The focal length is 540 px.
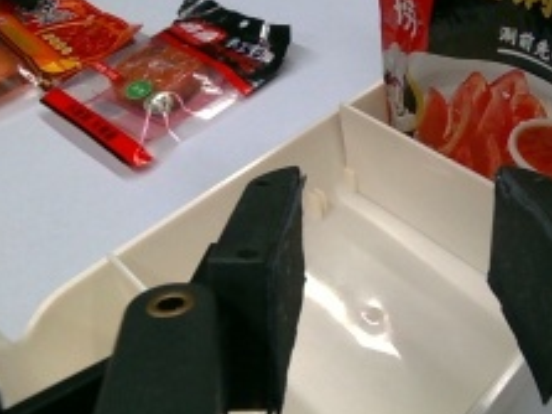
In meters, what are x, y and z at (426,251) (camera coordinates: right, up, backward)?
(0.073, -0.022, -0.254)

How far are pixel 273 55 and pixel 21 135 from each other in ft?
0.573

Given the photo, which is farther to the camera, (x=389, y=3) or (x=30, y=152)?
(x=30, y=152)

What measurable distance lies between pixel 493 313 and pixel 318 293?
0.079 m

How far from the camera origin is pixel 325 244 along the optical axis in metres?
0.269

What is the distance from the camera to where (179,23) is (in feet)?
1.391

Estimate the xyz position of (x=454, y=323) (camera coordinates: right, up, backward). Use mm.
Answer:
(77, -51, -228)

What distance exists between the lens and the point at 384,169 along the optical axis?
25.4 cm

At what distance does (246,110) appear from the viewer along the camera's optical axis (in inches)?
14.15

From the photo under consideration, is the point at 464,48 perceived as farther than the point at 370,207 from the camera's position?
No

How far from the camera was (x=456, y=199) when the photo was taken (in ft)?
0.730

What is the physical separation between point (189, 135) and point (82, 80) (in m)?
0.098

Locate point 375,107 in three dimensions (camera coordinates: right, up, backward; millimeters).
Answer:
(51, 51, -270)

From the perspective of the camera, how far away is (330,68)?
0.379 metres

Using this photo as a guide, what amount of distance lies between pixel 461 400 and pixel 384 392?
3.0 centimetres

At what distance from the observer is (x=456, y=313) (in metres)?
0.231

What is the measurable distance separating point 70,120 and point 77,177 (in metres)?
0.047

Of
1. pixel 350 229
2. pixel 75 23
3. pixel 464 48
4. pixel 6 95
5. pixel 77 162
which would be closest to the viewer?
pixel 464 48

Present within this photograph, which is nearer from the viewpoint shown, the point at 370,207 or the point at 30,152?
the point at 370,207

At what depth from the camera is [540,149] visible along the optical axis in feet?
0.596

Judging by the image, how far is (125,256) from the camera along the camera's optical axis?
22.0 cm

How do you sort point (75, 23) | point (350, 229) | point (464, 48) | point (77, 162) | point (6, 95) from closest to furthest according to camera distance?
point (464, 48)
point (350, 229)
point (77, 162)
point (6, 95)
point (75, 23)

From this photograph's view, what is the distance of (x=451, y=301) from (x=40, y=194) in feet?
0.784
